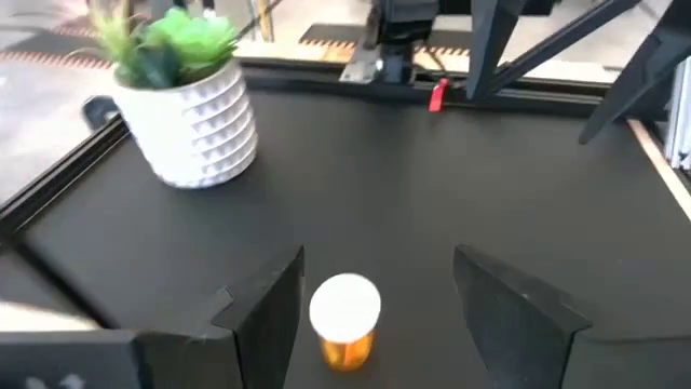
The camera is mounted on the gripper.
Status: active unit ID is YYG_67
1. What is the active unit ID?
The active unit ID is YYG_67.
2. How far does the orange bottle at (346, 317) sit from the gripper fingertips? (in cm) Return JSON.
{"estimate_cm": 12.8}
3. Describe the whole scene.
Black gripper jaws are open around a small orange bottle with a white cap on a dark tabletop. A green plant in a white textured pot stands at the back left. Other black mechanical parts, one with a red tag near it, are at the far edge of the table.
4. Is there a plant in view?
Yes, in a pot.
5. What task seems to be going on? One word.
Grasping
